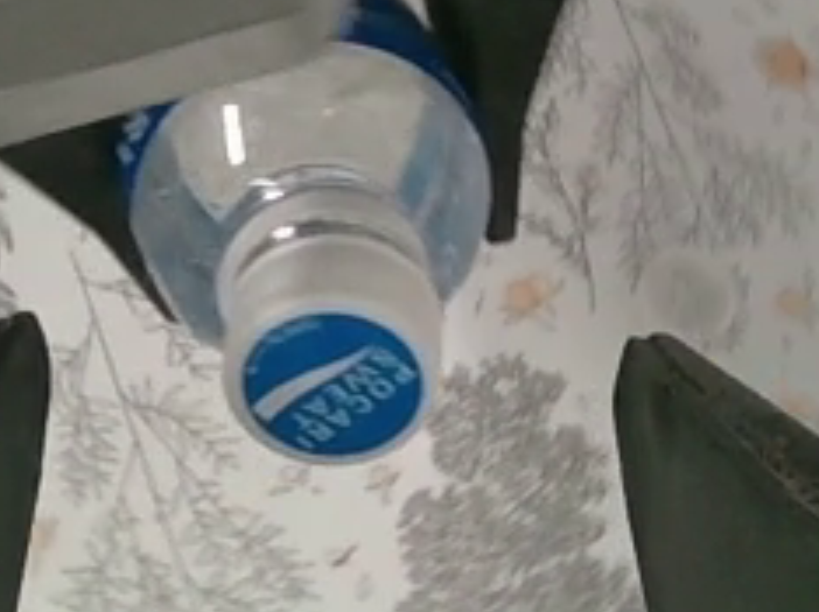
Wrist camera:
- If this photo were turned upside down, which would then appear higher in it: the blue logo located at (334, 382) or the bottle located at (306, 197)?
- the blue logo
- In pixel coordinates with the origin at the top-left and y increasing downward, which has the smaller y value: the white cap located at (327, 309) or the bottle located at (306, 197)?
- the bottle
